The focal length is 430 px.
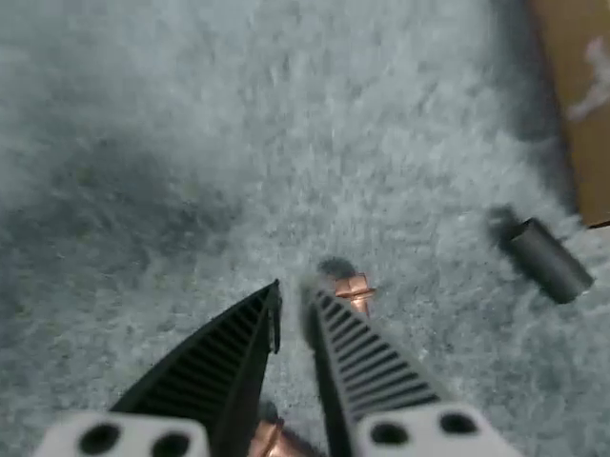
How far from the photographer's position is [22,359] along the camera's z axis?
189mm

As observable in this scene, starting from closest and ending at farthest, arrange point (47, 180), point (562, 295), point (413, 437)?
point (413, 437)
point (562, 295)
point (47, 180)

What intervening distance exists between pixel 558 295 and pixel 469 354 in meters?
0.043

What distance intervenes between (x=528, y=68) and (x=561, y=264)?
0.320 ft

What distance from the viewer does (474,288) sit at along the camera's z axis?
18.8 centimetres

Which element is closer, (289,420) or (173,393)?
(173,393)

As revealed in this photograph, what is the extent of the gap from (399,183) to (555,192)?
6.9 centimetres

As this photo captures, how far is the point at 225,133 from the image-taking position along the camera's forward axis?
206mm

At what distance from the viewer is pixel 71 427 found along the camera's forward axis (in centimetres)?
7.2

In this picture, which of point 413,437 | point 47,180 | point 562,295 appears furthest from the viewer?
point 47,180

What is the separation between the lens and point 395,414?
76mm

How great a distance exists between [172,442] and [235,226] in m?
0.131

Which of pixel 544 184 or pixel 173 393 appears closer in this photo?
pixel 173 393

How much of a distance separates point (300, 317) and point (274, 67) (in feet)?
0.399

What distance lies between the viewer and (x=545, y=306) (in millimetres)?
185

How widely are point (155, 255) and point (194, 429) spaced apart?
0.135 m

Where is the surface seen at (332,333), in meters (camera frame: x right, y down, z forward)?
(0.007, 0.026, 0.106)

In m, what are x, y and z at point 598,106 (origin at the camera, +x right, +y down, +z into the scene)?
(0.119, -0.050, 0.174)

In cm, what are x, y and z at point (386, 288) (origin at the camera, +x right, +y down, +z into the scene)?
(3.7, 2.6, 18.9)

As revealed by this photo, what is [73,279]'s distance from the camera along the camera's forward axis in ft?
0.640

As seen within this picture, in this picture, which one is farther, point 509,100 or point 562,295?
point 509,100

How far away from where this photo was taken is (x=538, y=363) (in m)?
0.181

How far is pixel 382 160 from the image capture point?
0.200 meters
